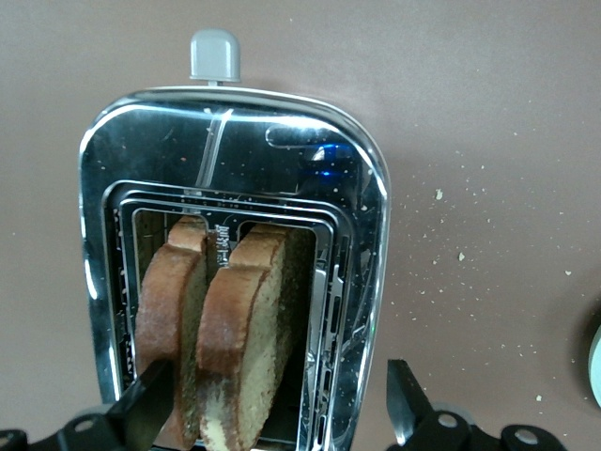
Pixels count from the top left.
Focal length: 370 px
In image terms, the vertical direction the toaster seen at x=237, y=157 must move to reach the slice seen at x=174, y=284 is down.
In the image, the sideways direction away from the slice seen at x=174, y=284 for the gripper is right.
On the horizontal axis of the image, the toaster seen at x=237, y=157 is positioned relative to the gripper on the left.
